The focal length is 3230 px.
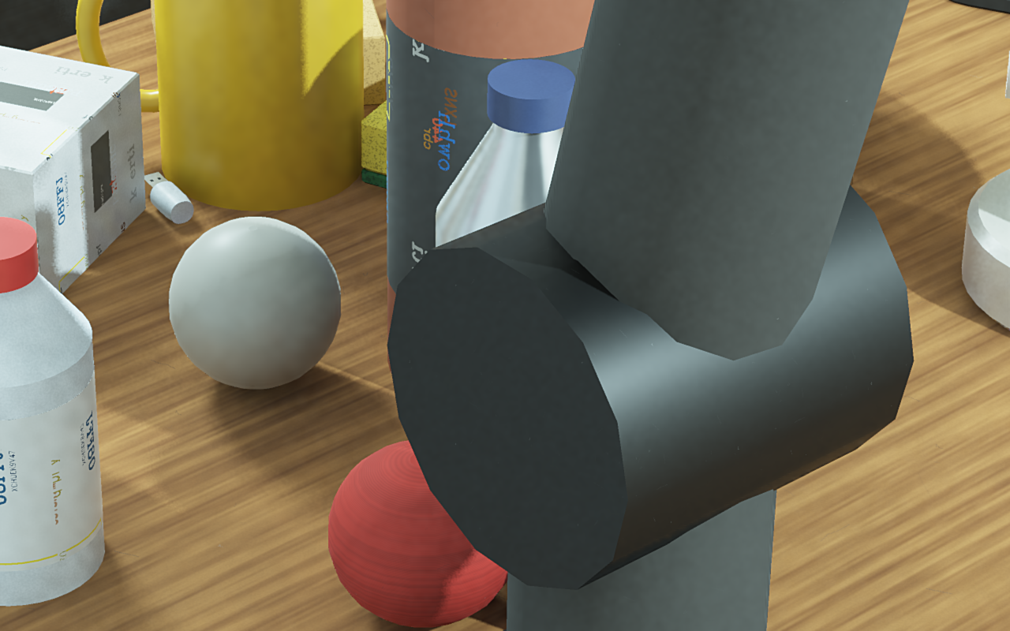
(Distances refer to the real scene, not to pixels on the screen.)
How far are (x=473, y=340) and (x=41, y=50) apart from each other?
24.94 inches

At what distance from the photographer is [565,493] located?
0.910 m

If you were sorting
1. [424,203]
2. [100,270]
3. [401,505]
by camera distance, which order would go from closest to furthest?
[401,505], [424,203], [100,270]

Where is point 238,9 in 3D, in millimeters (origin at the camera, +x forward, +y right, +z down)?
(1329, -110, -126)

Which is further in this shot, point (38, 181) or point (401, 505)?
point (38, 181)

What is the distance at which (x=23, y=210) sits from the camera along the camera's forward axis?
127.9cm

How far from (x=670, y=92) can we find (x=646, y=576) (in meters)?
0.170

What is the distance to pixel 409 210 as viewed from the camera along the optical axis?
47.80 inches

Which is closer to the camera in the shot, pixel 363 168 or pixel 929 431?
pixel 929 431

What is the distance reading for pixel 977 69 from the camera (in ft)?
4.931

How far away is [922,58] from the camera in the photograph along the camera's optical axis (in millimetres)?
1512

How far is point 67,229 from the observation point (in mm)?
1308

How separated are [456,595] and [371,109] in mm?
409

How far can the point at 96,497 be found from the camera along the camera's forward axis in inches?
44.96

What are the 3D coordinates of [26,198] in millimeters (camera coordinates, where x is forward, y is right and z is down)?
(1275, -189, -46)

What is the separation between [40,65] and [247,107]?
8.8 centimetres

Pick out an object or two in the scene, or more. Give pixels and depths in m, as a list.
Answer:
- ball [255, 303]: 1.216 m

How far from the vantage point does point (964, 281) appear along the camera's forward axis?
4.353 feet
